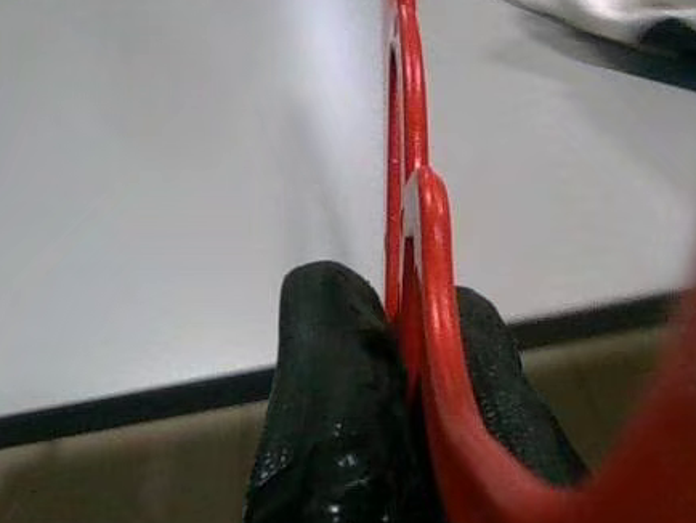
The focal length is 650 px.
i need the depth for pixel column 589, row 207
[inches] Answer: Approximately 9 in.
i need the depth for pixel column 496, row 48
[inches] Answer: Approximately 13 in.
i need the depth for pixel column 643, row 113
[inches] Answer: Approximately 10 in.
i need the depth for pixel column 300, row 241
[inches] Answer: Approximately 9 in.
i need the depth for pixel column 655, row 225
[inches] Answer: Approximately 8 in.
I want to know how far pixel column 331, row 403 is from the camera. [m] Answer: That's 0.06 m.
